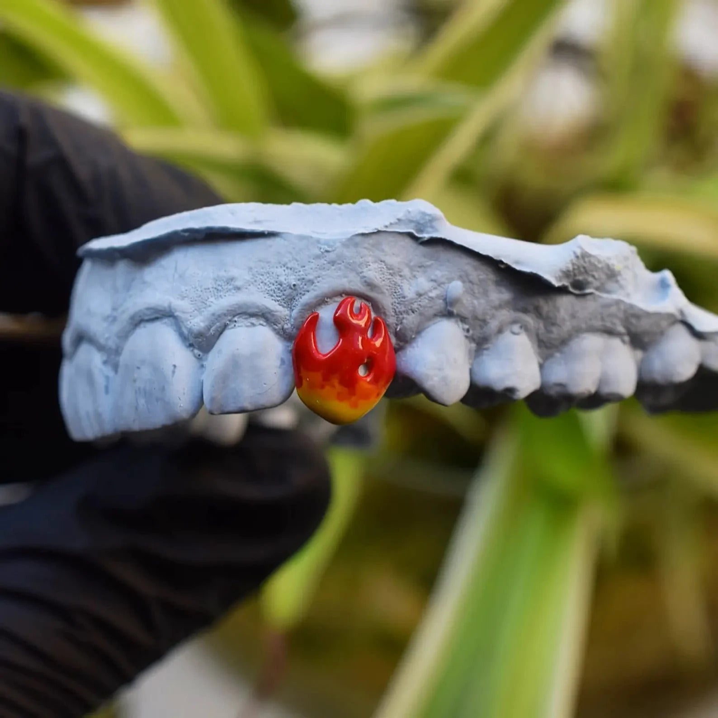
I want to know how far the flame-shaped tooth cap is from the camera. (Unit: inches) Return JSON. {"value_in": 3.4}
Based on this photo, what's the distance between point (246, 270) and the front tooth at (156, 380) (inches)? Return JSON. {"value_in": 0.5}
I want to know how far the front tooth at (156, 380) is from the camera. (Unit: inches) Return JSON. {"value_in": 3.7}
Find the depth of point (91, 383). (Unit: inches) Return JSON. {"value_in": 4.2}
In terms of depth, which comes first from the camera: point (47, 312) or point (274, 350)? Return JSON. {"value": "point (274, 350)"}
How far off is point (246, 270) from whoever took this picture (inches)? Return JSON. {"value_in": 3.6}
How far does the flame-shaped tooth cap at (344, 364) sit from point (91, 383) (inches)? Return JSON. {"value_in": 1.3}
